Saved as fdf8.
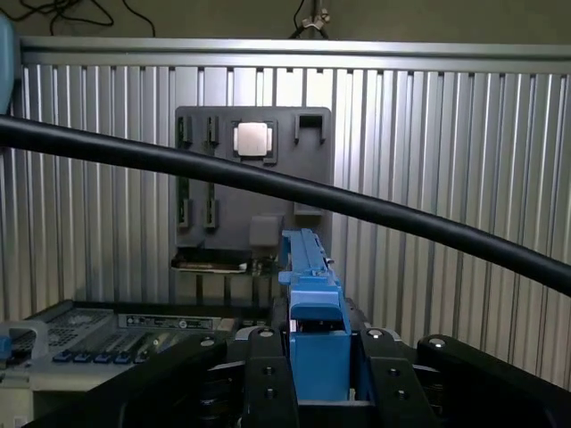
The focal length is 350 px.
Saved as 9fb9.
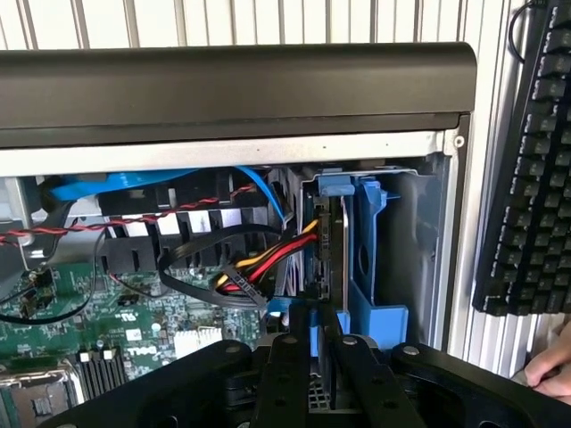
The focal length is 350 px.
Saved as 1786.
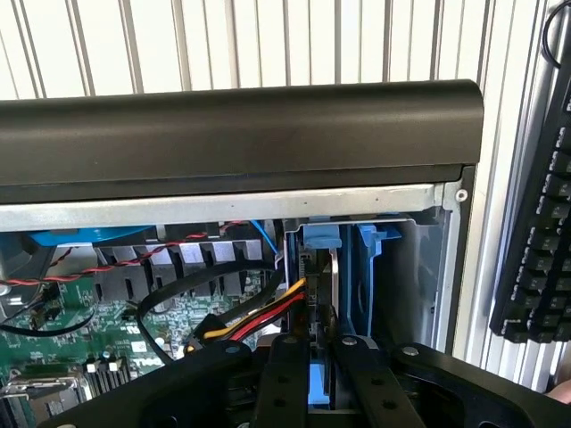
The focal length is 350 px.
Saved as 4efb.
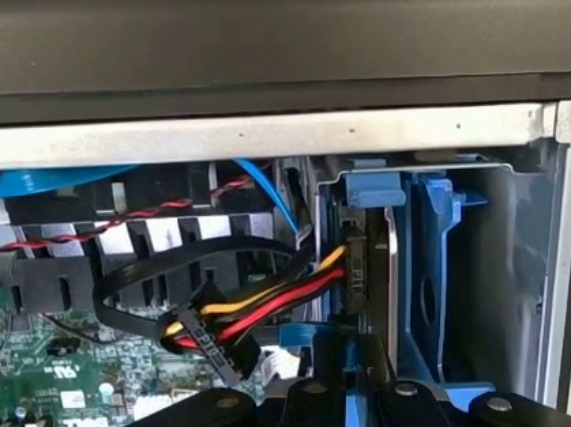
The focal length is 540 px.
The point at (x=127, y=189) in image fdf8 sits 48.3 centimeters from the camera.
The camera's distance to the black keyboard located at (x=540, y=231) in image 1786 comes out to 30.0 centimeters.
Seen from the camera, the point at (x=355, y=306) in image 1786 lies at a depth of 22.2 centimeters.
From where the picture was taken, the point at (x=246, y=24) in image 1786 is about 27.5 centimeters away.
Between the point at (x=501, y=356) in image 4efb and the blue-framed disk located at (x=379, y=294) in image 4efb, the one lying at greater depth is the point at (x=501, y=356) in image 4efb.
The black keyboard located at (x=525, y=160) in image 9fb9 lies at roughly 31.5 centimeters from the camera.
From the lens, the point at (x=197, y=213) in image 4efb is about 21.2 centimeters away.
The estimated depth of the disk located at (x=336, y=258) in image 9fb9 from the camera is 18.7 centimeters.
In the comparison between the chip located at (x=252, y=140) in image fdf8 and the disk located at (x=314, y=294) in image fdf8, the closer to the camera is the disk.
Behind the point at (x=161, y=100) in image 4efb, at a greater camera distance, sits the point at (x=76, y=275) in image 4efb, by 9.5 centimeters.
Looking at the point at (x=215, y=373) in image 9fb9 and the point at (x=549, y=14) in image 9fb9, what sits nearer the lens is the point at (x=215, y=373) in image 9fb9.
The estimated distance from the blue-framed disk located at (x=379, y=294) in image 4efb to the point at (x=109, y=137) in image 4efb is 9.4 centimeters.
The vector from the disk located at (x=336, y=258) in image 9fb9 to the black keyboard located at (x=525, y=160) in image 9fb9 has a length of 24.2 centimeters.
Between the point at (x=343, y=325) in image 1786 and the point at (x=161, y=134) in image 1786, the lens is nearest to the point at (x=161, y=134) in image 1786.
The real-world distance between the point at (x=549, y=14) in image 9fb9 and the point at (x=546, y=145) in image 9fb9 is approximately 10.9 centimeters.
